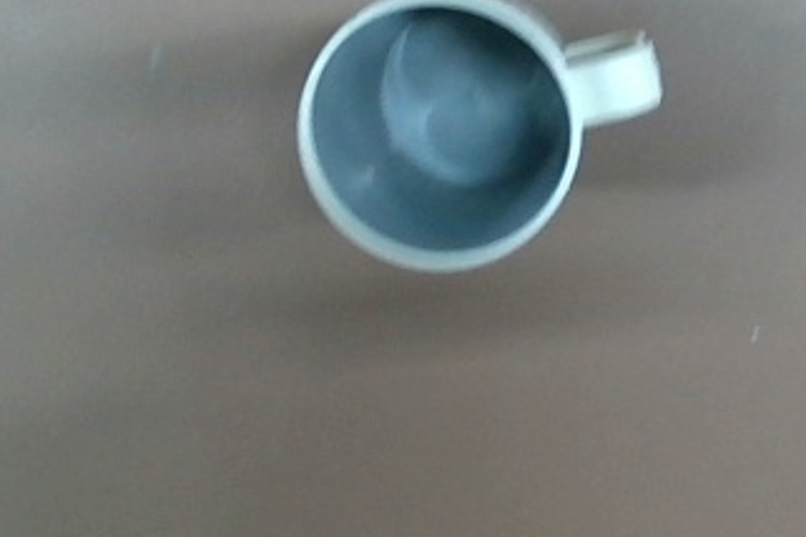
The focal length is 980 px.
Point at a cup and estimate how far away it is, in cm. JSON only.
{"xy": [448, 104], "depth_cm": 37.4}
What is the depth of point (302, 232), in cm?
40.2
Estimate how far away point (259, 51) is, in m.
0.38
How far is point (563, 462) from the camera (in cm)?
42.5
